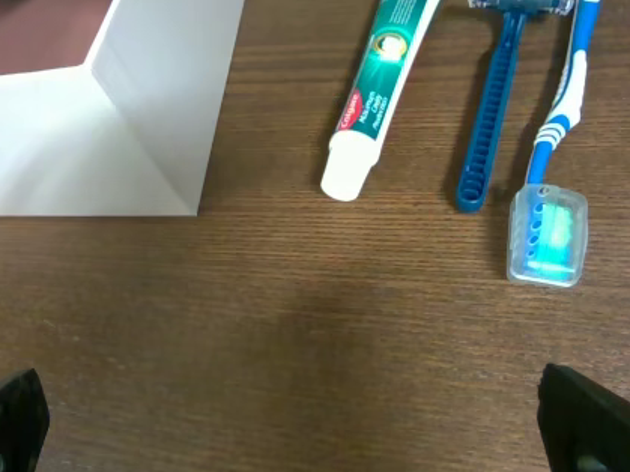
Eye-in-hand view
- What is the forward (approach-axis) distance from the jaw tips to the blue razor near column 522, row 6 in cm?
- approx. 17.2 cm
- Teleop check: in the wrist view, should I jog up or down to line up with the blue razor near column 522, row 6, and how far in cm?
- up by 6.7 cm
- Lateral shift needed to align the end effector with the blue razor near column 522, row 6 in cm?
- right by 11.0 cm
